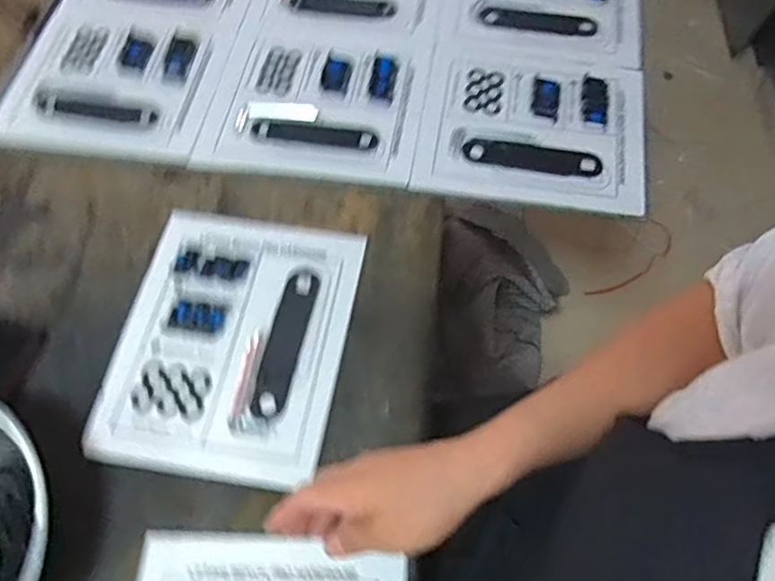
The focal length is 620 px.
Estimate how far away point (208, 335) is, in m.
0.528
